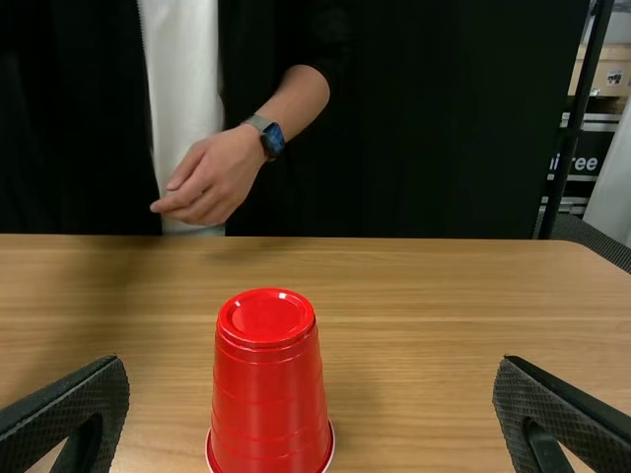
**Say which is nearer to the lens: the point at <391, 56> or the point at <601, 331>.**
the point at <601, 331>

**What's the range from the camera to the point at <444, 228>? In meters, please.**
0.888 m

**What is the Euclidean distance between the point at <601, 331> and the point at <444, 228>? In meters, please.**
0.488 m

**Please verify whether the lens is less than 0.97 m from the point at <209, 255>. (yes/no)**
yes

